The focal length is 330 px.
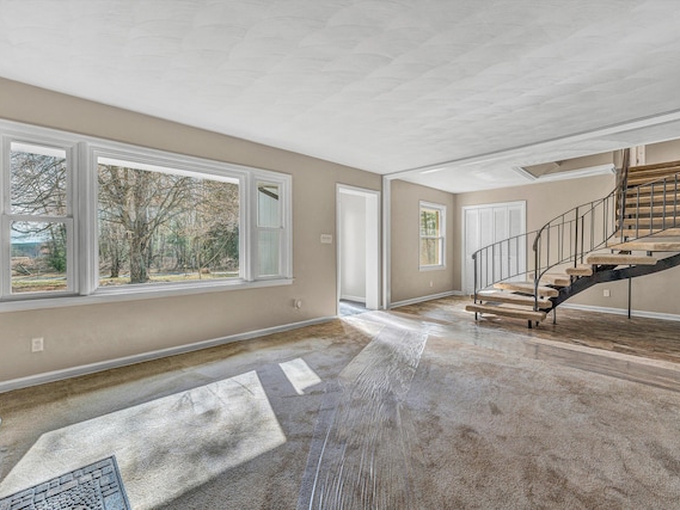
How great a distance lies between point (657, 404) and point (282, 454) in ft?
9.15

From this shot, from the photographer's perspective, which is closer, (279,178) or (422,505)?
(422,505)

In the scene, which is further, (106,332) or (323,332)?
(323,332)

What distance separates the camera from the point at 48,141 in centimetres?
292

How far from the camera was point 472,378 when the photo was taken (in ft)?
9.85

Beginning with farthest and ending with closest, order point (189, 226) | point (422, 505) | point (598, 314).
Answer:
point (598, 314) → point (189, 226) → point (422, 505)

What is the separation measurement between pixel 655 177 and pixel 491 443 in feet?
19.2

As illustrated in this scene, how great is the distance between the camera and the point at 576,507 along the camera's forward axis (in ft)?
4.99

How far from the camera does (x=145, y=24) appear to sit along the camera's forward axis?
2.04 metres

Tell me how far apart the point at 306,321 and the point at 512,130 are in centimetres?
365

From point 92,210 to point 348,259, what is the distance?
201 inches

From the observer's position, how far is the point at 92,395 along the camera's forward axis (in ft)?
8.73

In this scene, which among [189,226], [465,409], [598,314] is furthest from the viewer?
[598,314]

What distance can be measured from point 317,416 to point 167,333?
2150 millimetres

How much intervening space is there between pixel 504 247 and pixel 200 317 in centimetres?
637

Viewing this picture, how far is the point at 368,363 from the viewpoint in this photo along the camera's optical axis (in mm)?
3380

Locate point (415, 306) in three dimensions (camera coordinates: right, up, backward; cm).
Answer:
(149, -101, -655)

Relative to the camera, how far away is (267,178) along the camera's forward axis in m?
4.46

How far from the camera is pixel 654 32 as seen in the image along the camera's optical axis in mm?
2092

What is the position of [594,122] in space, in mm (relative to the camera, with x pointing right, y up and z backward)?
(2766, 1440, -3606)

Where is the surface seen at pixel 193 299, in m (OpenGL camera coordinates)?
(-1.67, -0.50, -3.79)

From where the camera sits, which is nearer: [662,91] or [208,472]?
[208,472]

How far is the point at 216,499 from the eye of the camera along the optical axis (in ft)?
5.21
